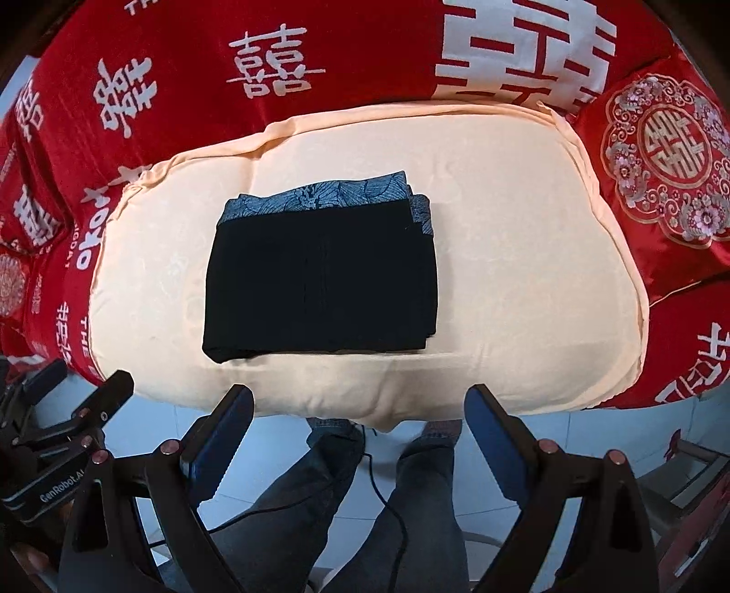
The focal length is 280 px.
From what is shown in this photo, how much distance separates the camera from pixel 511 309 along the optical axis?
0.324 meters

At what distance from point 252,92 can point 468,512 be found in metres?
1.265

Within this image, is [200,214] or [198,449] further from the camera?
[200,214]

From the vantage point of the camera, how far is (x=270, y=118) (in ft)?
1.404

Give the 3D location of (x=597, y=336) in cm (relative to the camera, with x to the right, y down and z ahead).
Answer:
(34.3, 3.9, 30.0)

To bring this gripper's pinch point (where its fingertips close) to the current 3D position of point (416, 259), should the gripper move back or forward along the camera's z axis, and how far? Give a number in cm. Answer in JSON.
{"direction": "forward", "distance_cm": 15.5}

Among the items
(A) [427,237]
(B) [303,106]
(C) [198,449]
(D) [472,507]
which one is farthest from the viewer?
(D) [472,507]

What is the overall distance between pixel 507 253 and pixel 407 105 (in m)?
0.316

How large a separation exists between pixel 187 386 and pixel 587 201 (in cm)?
74.4

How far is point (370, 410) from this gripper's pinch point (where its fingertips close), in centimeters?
26.7

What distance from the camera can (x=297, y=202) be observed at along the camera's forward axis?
31.2cm

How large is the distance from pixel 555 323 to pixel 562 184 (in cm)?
23.2

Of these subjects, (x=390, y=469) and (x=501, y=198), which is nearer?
(x=501, y=198)

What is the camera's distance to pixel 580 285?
0.310 metres

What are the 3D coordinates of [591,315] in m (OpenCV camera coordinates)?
(0.330, 0.010, 0.303)

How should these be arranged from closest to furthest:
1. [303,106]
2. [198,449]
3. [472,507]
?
[198,449]
[303,106]
[472,507]

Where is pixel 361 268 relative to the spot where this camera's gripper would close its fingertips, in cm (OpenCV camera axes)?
(0.0, -7.8, 16.1)

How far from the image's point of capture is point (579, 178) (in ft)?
1.093

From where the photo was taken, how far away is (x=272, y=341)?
1.002 ft

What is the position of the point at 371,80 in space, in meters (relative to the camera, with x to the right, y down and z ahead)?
(0.019, -0.378, 0.355)

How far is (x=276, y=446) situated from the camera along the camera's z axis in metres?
0.857

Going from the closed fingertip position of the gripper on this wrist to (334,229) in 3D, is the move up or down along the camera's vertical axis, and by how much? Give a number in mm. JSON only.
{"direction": "up", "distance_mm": 123}

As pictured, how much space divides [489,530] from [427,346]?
0.907 m

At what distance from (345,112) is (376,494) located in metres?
1.038

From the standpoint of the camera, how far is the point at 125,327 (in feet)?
1.388

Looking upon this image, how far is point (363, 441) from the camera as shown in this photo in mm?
795

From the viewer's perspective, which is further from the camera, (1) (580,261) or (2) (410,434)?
(2) (410,434)
